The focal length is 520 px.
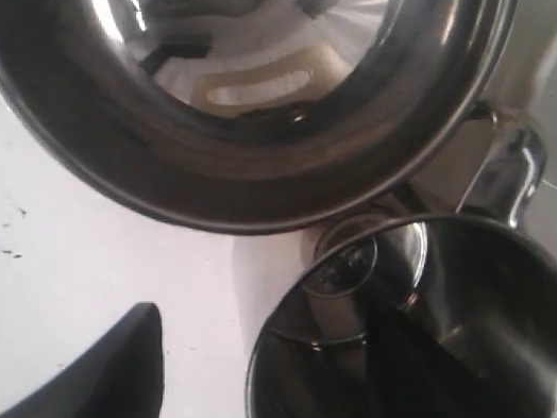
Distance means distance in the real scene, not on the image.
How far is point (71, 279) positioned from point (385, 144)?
123 millimetres

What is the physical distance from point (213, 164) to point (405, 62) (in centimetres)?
5.4

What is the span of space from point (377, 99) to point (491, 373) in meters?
0.09

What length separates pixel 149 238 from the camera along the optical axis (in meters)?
0.19

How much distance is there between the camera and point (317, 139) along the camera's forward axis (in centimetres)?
13.7

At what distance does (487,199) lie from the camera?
128 millimetres

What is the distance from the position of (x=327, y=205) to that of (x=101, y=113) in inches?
2.35

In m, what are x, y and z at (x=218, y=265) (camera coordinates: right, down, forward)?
(-0.023, 0.021, 0.197)

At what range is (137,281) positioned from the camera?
19.3cm

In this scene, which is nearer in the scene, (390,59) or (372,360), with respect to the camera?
(372,360)

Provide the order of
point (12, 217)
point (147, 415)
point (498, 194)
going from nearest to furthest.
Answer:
point (147, 415)
point (498, 194)
point (12, 217)

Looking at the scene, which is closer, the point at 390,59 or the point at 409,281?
the point at 390,59

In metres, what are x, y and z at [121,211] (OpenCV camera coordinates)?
(-0.056, 0.001, 0.185)

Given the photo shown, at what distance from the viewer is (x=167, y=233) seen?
0.19 metres

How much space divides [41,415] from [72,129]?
0.07 m

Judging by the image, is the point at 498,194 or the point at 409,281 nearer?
the point at 498,194

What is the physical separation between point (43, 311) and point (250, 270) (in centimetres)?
7.7

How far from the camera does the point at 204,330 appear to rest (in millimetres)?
203

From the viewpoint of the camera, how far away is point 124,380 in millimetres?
89

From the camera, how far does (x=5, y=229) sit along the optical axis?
0.18 metres

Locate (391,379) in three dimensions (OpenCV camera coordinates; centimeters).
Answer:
(2.1, 3.2, 10.1)

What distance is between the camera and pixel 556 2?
193 mm

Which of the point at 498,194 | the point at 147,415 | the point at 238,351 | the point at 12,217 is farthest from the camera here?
the point at 238,351
